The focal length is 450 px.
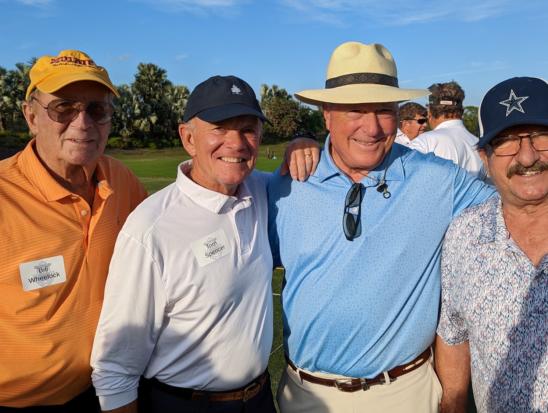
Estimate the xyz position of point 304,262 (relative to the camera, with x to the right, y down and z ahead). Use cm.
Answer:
(19, 34, 277)

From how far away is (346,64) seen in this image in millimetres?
2845

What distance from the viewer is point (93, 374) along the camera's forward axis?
8.10ft

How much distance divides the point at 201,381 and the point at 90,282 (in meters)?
0.83

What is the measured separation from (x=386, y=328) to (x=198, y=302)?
1.07 meters

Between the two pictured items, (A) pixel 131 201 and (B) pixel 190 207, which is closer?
(B) pixel 190 207

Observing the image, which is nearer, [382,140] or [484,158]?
[484,158]

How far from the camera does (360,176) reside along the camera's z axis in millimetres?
2812

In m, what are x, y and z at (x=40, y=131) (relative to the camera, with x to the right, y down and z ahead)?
(-1.36, -0.44, 2.73)

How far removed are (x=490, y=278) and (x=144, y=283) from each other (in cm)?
170

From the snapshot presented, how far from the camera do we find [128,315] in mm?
2372

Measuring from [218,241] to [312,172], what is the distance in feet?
2.61

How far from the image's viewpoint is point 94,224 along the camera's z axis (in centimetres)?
273

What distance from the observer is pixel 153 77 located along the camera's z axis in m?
53.0

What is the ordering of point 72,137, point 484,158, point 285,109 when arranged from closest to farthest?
point 484,158 < point 72,137 < point 285,109

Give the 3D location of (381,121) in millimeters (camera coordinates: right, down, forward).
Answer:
(663, -526, 2738)

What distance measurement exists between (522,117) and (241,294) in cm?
168

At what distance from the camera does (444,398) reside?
268 cm

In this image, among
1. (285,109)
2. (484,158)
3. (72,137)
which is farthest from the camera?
(285,109)

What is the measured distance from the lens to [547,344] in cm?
195

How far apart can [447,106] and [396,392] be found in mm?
4943

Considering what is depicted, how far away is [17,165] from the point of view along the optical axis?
264cm

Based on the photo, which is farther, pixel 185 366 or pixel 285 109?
pixel 285 109
